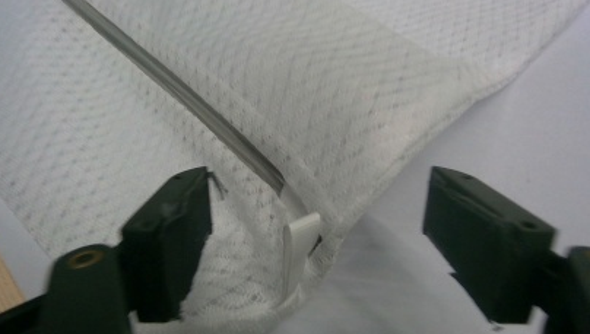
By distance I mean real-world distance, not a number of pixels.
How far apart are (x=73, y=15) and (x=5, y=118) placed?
0.07m

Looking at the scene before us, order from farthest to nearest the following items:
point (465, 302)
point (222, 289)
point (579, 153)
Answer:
point (579, 153)
point (465, 302)
point (222, 289)

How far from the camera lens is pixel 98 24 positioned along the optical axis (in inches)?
7.14

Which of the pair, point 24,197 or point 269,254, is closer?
point 269,254

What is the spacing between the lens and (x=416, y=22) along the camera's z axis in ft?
0.59

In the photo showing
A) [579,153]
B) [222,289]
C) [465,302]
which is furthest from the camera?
[579,153]

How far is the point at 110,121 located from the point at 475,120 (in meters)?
0.18

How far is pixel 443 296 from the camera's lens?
12.4 cm

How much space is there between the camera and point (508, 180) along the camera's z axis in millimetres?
142

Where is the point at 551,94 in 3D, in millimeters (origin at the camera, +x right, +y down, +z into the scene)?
(130, -37, 161)

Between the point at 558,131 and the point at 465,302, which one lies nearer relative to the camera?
the point at 465,302

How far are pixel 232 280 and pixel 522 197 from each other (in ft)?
0.41

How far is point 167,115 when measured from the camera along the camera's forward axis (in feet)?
0.53

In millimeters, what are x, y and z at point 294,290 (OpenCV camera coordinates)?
(0, 40, 103)

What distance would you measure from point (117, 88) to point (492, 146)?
0.632ft

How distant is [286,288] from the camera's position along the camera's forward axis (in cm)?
9.9

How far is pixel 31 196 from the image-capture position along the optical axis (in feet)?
0.46

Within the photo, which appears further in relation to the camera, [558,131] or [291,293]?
[558,131]

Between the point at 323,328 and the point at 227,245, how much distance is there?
0.160ft

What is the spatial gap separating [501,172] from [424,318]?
7.4 cm

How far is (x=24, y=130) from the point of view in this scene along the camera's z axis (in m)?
0.15

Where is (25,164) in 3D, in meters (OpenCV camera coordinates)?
(-0.126, -0.001, 0.146)

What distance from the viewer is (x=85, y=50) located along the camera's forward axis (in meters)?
0.18
